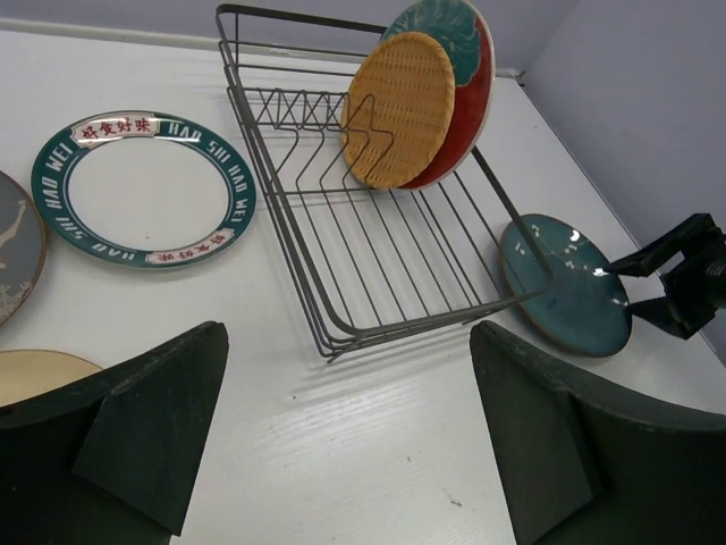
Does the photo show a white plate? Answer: Yes
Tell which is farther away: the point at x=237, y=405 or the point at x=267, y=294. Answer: point at x=267, y=294
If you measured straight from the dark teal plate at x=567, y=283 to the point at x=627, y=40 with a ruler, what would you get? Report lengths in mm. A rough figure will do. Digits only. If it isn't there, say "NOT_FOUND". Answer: 489
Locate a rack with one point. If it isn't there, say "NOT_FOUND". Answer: x=408, y=325
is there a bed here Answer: No
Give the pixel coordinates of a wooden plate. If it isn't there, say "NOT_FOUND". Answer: x=399, y=110
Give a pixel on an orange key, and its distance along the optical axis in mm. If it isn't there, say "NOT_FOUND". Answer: NOT_FOUND
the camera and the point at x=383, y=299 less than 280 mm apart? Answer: No
